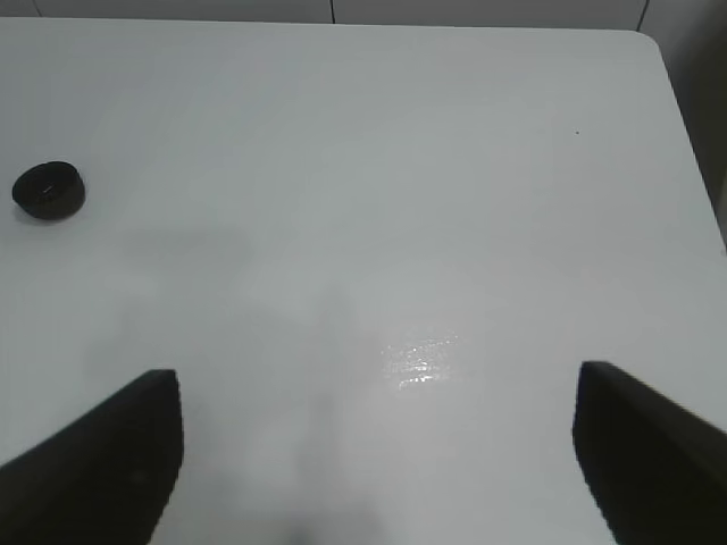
1. The point at (559, 287) to the point at (38, 298), how far? Measure in inches.
The segment joining the point at (559, 287) and the point at (38, 298) has a length of 15.5 inches.
2. Camera distance of the point at (559, 287)? Measure in inches.
The distance between the camera and the point at (559, 287) comes out to 17.1 inches.
3. What's the z-distance of the point at (75, 284) from the camera? Measure in inches.
Looking through the camera, the point at (75, 284) is about 17.2 inches away.
4. Which is further off, the point at (38, 298) or the point at (632, 395)?
Comparing the point at (38, 298) with the point at (632, 395), the object at greater depth is the point at (38, 298).
5. Of the point at (592, 391) and the point at (514, 444), which is a longer way from the camera?
Of the point at (592, 391) and the point at (514, 444), the one with the larger depth is the point at (514, 444).
